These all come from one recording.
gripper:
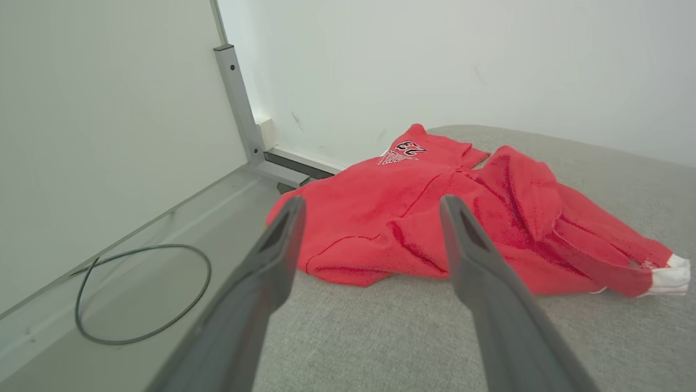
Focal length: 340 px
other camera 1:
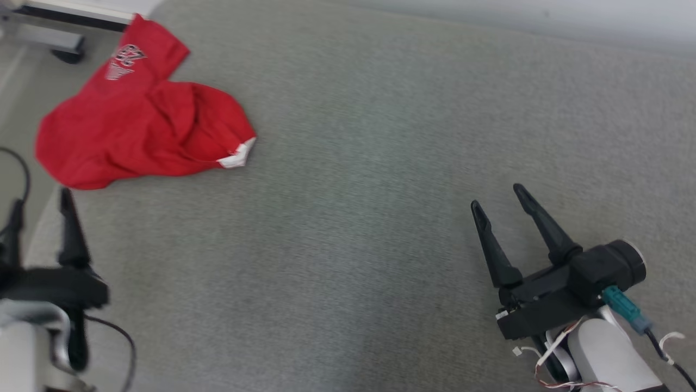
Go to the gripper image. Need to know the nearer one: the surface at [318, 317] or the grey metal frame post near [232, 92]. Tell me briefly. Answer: Should be the surface at [318, 317].
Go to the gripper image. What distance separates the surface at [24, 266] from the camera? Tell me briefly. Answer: Estimated at 0.553 meters.
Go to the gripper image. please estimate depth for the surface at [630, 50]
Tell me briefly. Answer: About 0.419 meters from the camera.
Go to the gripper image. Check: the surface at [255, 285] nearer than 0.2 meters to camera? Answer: Yes
